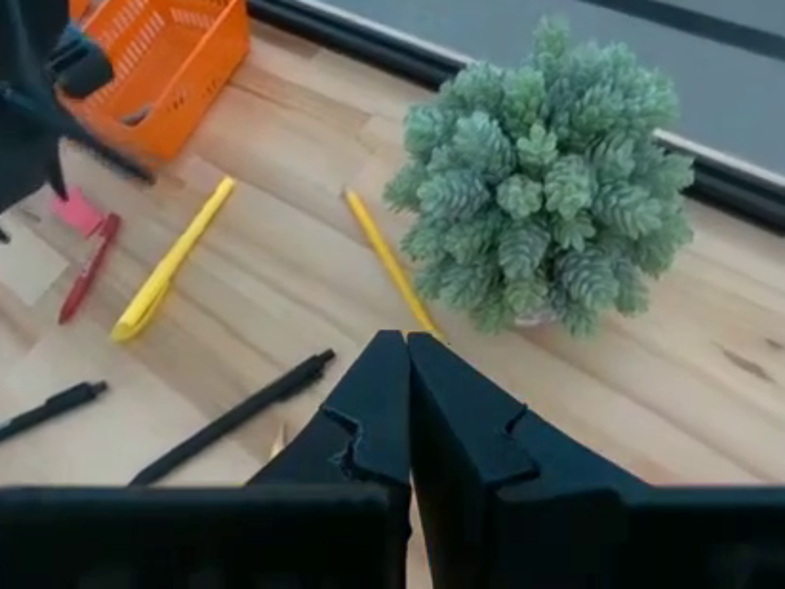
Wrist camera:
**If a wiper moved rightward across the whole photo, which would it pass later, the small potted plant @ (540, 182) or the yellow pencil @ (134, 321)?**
the small potted plant

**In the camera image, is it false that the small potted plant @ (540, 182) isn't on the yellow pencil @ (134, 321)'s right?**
yes

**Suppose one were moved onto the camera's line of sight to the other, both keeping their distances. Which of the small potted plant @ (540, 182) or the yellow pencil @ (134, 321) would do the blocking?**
the small potted plant

